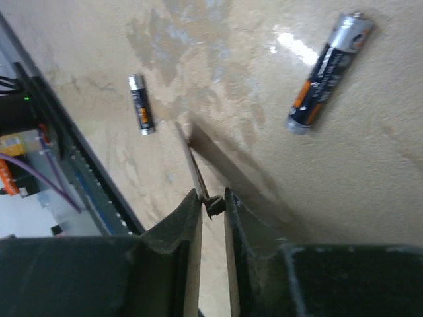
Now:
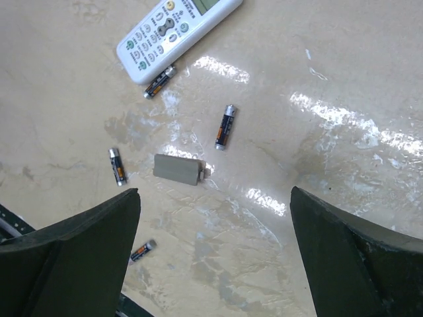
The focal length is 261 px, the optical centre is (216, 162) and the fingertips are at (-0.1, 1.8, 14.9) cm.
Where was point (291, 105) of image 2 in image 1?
out of view
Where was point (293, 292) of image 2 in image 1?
out of view
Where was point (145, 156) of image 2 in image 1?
[175, 97]
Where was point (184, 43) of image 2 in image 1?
out of view
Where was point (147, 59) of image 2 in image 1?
out of view
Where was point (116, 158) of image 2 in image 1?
[139, 91]
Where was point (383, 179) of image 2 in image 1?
out of view
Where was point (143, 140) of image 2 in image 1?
[172, 69]
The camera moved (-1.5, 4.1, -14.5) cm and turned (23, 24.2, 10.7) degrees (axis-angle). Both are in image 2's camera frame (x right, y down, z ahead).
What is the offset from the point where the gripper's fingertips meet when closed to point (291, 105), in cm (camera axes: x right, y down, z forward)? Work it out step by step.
Match in image 1: out of view, so can't triangulate
Estimated depth ~ 22.9 cm
Right of the camera = (x - centre x) * depth / focal length = (291 - 216) * 22.9 / 261 = 6.6 cm
Down from the camera = (y - centre y) * depth / focal length = (105 - 162) * 22.9 / 261 = -5.0 cm
From the fingertips = (right, down, depth) - fingertips = (6.6, -5.0, 22.9) - (-0.1, 1.8, 14.9) = (6.7, -6.8, 8.0) cm
Is that point where the fingertips would close? no
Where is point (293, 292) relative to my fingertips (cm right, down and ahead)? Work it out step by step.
Match in image 1: out of view, so can't triangulate
Estimated depth ~ 24.5 cm
Right of the camera = (x - centre x) * depth / focal length = (293 - 216) * 24.5 / 261 = 7.2 cm
Down from the camera = (y - centre y) * depth / focal length = (292 - 162) * 24.5 / 261 = 12.2 cm
From the fingertips = (right, down, depth) - fingertips = (7.2, 12.2, 24.5) - (-0.1, 1.8, 14.9) = (7.3, 10.4, 9.6) cm
Is that point where the fingertips would close? no
